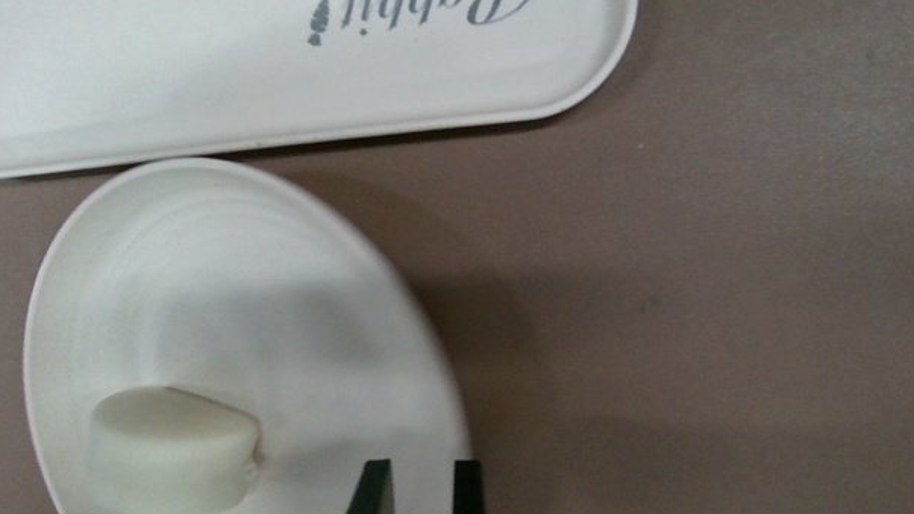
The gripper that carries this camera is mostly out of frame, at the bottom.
Operator: How far sideways must you move the gripper to be aligned with the tray at pixel (138, 38) in cm? Roughly is fine. Number only. Count right as positive.
Robot: -12
Operator: How far forward must the end effector still travel before its fingertips draw level with the tray at pixel (138, 38) in cm? Roughly is fine. Number only.
Robot: 9
